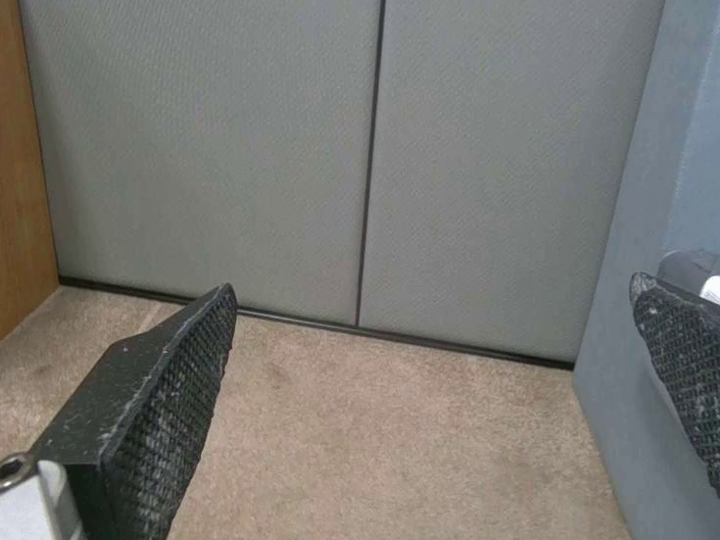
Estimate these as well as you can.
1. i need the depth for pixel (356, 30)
Roughly 739 mm
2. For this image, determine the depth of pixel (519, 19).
Roughly 704 mm
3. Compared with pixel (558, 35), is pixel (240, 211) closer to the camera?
No
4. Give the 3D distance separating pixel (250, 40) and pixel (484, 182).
Roughly 412 mm
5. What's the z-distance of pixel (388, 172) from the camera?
Roughly 801 mm
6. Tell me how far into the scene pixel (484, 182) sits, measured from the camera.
Roughly 787 mm
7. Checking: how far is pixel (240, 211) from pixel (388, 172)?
Roughly 267 mm
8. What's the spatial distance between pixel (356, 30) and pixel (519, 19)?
Roughly 248 mm
